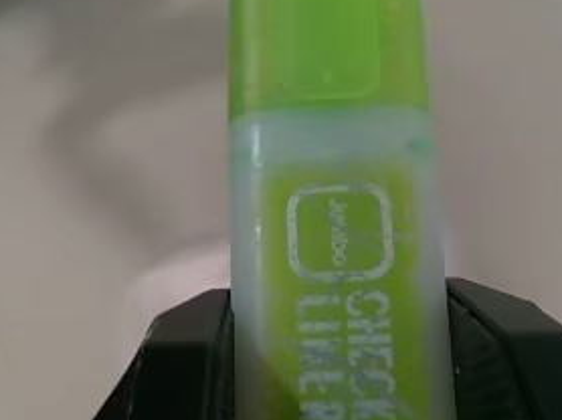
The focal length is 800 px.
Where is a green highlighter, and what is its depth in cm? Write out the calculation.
Location: (334, 346)
Edge pixels: (233, 306), (443, 304)
Apparent size = √((443 − 233)² + (306 − 304)²) = 210 px
Real size ≈ 2.3 cm
Depth = focal length × real size / apparent size = 800 × 2.3 / 210 = 8.8 cm
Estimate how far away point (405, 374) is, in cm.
8.3
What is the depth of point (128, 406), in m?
0.070
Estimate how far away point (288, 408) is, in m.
0.083
